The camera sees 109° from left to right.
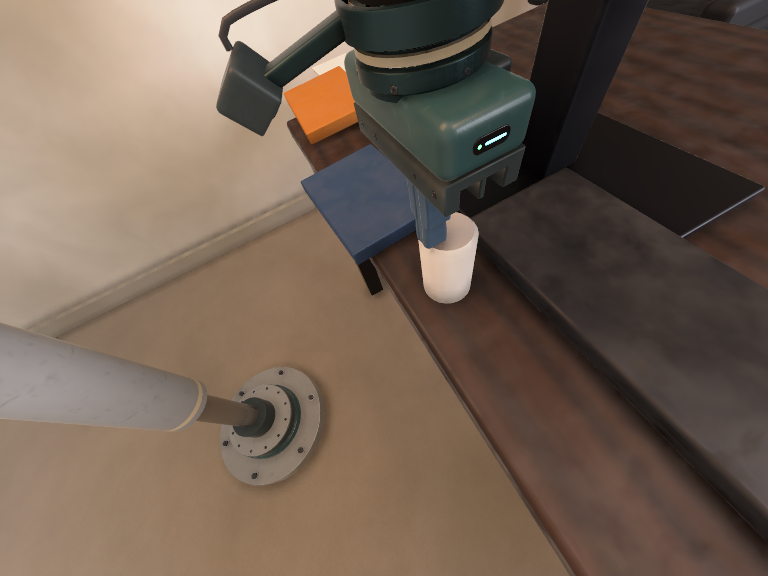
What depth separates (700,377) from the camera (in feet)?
0.714

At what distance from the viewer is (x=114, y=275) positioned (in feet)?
4.608

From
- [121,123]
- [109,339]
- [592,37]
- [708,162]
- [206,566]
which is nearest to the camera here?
[592,37]

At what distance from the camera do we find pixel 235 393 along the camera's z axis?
1100 mm

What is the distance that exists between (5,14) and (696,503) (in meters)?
1.662

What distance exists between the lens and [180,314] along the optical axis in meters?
1.366

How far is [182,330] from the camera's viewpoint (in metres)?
1.312

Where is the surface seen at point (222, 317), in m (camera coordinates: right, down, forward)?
(-0.773, 0.141, 1.308)

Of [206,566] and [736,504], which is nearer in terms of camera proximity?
[736,504]

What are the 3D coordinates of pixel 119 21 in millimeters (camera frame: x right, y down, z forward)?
(-819, -825, 847)

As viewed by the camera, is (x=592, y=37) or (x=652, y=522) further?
(x=592, y=37)

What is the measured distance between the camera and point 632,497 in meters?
0.210

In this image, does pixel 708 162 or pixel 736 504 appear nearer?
pixel 736 504

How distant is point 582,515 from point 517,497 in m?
0.750

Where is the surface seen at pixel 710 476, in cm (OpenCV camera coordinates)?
(23.7, 13.7, 19.8)

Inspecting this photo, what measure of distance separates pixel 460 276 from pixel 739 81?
1.899 feet

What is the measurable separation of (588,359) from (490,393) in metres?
0.097

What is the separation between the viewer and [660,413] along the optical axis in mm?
213

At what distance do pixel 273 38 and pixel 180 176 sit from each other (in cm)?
68.8

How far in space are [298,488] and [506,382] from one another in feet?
3.057

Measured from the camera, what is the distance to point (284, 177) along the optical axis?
1434 mm

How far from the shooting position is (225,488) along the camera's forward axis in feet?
3.059

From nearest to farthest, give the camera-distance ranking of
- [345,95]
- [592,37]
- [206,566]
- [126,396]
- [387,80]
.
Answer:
[387,80] → [592,37] → [126,396] → [345,95] → [206,566]
